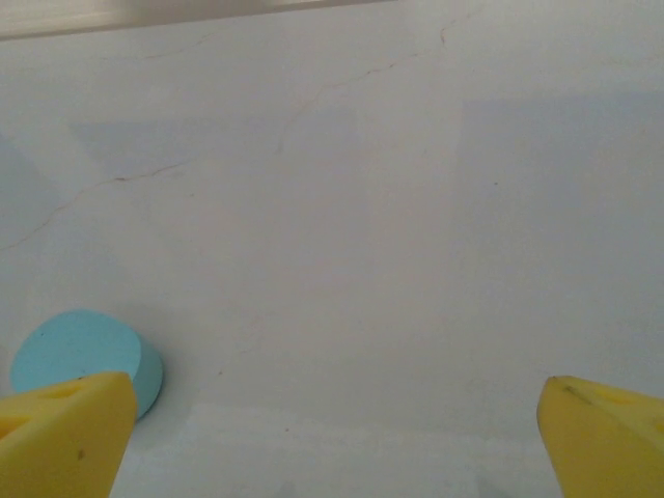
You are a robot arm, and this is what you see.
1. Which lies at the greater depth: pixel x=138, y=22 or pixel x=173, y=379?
Pixel x=138, y=22 sits farther back.
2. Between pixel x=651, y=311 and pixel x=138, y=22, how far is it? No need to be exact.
Estimated: 511 millimeters.
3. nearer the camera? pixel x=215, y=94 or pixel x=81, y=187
Pixel x=81, y=187.
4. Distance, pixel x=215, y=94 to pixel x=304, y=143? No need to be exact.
Close to 102 millimeters.
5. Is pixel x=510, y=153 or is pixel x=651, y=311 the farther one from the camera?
Pixel x=510, y=153, it's more distant.
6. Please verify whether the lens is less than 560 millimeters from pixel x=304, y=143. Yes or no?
yes
